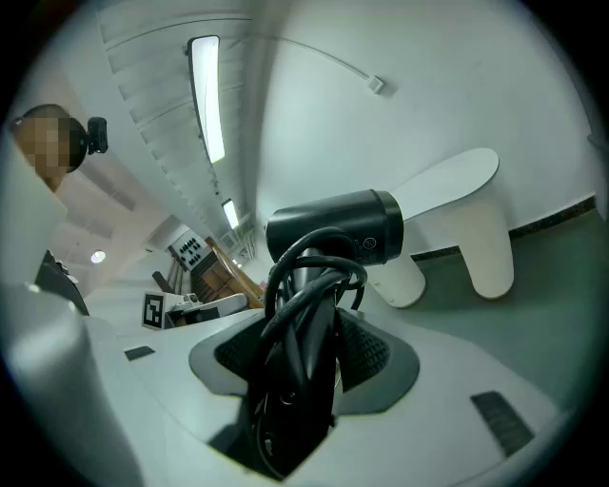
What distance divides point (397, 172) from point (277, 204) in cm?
201.5

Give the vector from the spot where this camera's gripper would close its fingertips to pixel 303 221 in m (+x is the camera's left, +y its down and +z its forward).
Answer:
(-0.005, -0.071, 0.021)

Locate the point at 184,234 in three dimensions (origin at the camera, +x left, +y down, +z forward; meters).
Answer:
(4.524, -0.238, 4.429)

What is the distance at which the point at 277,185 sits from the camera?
2085 millimetres

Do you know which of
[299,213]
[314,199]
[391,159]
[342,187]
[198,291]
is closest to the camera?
[299,213]

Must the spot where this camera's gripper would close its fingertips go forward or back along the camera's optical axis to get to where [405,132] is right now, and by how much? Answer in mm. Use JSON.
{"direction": "forward", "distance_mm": 544}

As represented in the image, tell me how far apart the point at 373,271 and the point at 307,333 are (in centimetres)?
99.0

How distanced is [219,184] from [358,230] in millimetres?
2786

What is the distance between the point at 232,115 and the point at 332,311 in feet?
7.187

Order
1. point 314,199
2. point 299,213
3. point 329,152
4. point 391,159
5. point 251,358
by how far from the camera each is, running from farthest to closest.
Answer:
point 314,199
point 329,152
point 391,159
point 299,213
point 251,358

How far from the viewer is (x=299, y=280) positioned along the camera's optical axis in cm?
10.3

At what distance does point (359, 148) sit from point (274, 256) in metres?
1.165

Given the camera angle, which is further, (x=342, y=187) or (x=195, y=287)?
(x=195, y=287)

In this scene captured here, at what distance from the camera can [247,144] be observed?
5.861 feet

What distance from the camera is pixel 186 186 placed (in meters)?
1.640

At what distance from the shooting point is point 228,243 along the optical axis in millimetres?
4397

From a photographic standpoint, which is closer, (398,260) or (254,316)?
(254,316)

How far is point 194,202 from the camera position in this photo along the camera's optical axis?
203.0 centimetres

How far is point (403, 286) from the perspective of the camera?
91.5 cm

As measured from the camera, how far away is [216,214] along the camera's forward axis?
2.863 m

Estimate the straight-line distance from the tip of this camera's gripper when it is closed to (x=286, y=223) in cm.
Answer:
7.4

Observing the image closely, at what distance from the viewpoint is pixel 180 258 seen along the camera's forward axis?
4257 millimetres

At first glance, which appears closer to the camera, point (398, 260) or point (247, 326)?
point (247, 326)

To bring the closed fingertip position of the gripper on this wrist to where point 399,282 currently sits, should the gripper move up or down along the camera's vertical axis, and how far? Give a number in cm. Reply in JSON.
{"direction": "down", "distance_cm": 25.3}

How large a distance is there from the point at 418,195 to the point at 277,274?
2.638ft

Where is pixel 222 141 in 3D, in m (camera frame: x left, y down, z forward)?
(0.857, -1.028, 1.183)

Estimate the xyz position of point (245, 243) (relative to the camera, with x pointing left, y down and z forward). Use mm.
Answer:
(2187, 80, 5063)
